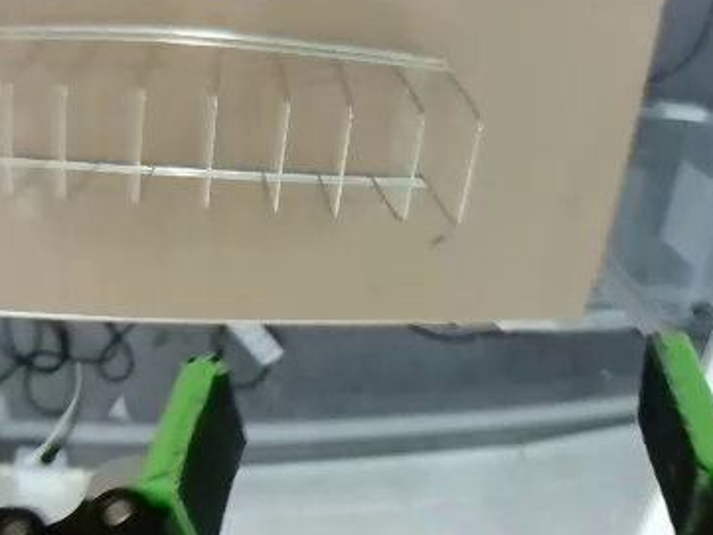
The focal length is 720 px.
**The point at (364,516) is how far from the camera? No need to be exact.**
The point at (364,516) sits about 158 centimetres away.

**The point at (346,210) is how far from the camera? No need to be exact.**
The point at (346,210) sits about 50 centimetres away.

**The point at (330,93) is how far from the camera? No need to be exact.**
The point at (330,93) sits about 46 centimetres away.

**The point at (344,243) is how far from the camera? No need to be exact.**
The point at (344,243) sits about 52 centimetres away.

